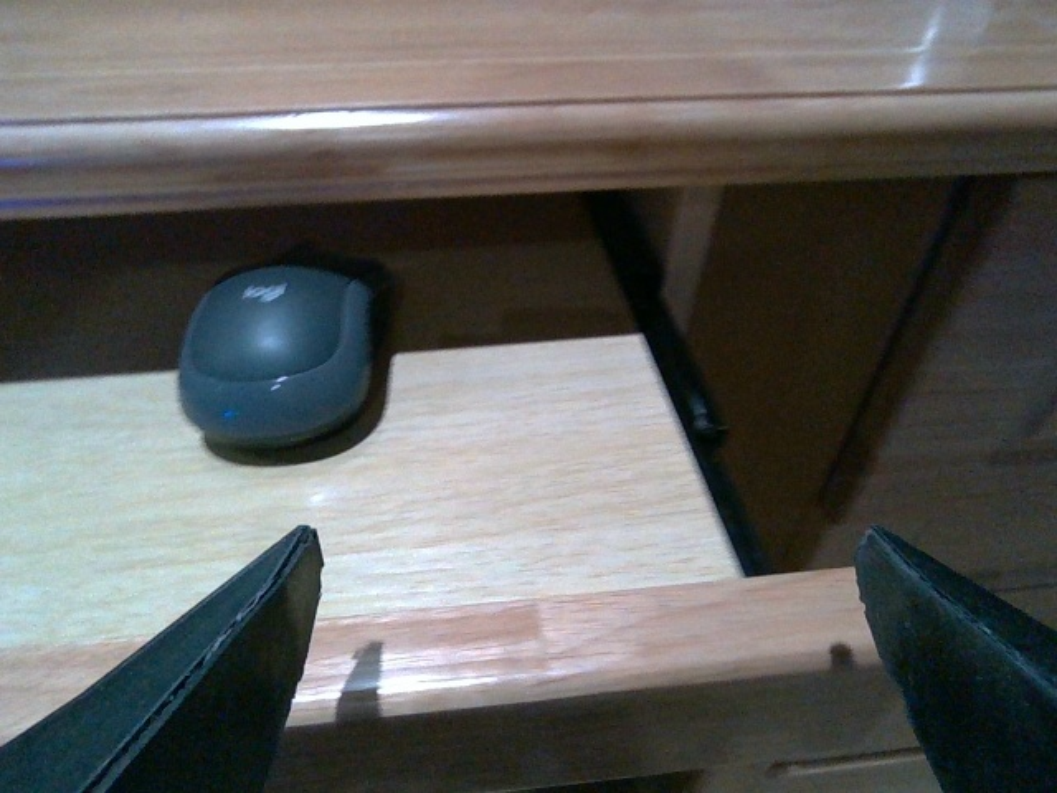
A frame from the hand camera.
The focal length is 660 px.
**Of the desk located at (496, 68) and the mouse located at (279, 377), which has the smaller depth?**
The mouse sits closer.

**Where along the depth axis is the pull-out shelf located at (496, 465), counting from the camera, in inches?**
Somewhere near 7.5in.

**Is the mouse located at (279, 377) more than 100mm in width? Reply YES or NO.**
NO

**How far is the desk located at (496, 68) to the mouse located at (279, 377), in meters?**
I get 0.120m.

